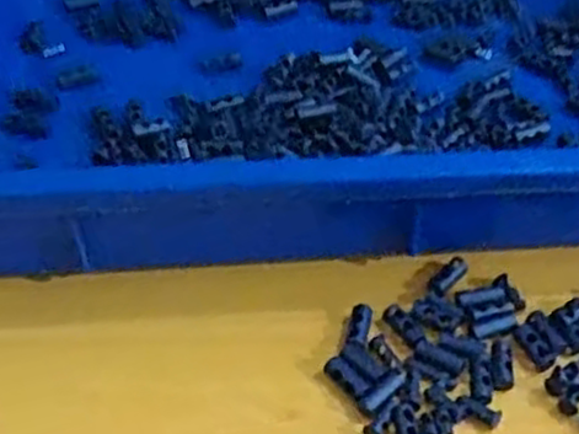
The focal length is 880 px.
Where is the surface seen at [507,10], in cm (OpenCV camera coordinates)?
(11.5, -10.9, 46.8)

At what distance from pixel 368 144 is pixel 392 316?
0.272 ft

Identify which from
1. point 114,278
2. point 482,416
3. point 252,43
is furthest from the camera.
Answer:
point 252,43

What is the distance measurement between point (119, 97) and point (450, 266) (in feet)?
0.568

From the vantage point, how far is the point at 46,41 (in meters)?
0.450

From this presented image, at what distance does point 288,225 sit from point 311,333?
42 mm

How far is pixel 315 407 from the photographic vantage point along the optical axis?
1.020 feet

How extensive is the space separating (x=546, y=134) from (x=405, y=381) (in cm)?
14.9

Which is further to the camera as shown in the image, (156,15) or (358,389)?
(156,15)

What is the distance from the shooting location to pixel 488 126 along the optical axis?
0.399 m

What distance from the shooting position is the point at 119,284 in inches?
13.81

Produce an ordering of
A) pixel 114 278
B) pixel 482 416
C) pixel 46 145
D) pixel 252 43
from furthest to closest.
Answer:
pixel 252 43 → pixel 46 145 → pixel 114 278 → pixel 482 416

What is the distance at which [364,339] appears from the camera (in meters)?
0.324

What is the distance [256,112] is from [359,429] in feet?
0.536

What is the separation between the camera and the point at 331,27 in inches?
18.01

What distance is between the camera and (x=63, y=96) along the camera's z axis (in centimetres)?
41.8

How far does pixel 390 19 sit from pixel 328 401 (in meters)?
0.230

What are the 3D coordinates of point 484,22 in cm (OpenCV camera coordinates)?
(10.2, -10.1, 46.1)

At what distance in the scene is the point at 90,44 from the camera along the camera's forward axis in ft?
1.473

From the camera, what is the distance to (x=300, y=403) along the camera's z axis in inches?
12.29

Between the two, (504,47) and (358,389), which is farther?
(504,47)

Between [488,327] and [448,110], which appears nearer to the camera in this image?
[488,327]

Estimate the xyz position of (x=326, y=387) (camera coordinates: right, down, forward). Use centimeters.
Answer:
(1.3, 6.2, 31.6)
